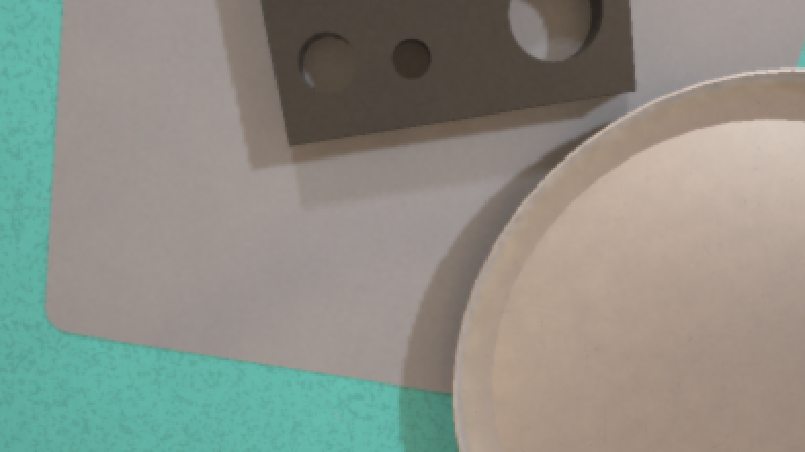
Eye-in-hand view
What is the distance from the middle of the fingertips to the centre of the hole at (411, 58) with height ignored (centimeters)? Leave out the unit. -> 11.7
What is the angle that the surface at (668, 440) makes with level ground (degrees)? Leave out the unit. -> 0
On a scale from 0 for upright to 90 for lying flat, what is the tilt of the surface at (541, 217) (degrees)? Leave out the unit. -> 67
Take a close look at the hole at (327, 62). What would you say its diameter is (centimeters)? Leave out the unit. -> 2.4
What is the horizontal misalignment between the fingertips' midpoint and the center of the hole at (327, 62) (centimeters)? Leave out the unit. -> 11.5
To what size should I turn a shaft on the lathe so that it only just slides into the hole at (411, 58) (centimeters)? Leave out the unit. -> 1.6
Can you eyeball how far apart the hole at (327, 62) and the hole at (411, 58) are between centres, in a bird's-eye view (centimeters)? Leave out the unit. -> 3.4
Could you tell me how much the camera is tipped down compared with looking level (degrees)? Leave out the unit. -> 81
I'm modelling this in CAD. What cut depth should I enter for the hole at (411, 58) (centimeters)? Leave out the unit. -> 1.1
